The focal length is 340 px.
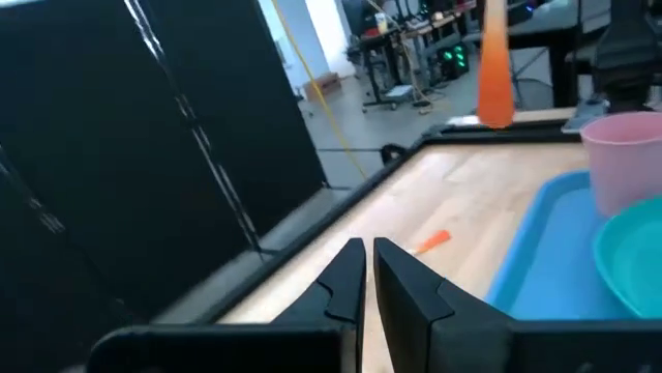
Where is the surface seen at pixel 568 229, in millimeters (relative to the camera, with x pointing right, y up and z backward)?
(288, -48, -407)

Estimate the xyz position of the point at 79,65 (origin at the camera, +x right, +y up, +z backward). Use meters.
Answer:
(-1.279, 0.624, -1.667)

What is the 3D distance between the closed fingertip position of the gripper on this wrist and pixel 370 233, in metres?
0.447

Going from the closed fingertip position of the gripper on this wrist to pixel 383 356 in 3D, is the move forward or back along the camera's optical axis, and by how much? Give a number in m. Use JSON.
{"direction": "forward", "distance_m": 0.232}

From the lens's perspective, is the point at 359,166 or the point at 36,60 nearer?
the point at 36,60

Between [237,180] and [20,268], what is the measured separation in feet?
3.963

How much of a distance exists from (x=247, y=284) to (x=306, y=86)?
5.052m

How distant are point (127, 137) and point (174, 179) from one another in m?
0.347

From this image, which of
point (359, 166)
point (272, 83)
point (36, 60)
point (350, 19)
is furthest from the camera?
point (350, 19)

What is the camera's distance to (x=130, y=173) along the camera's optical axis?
1.886 m

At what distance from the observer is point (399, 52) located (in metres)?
4.659

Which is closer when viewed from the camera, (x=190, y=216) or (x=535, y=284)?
(x=535, y=284)

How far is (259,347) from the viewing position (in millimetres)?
36

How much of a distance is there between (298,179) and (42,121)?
1.585 meters

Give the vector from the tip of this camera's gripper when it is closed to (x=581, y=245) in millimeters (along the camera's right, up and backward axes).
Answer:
(273, -43, -268)

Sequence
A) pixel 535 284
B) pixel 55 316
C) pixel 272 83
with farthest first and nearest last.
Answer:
1. pixel 272 83
2. pixel 55 316
3. pixel 535 284

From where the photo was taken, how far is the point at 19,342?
1.693 meters

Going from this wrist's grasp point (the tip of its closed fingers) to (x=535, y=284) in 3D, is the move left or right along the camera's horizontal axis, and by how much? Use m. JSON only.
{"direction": "right", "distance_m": 0.205}

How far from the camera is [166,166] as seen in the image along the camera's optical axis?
200.2 centimetres

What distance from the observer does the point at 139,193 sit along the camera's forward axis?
75.96 inches

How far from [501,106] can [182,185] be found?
215.9cm

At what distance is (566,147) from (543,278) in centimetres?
33.5

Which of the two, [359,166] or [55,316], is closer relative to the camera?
[55,316]

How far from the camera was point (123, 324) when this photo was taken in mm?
1976

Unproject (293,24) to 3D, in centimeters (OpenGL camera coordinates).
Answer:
(-57.7, 237.1, -477.8)

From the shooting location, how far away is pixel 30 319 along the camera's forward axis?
5.596 feet

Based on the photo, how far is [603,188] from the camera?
0.389 meters
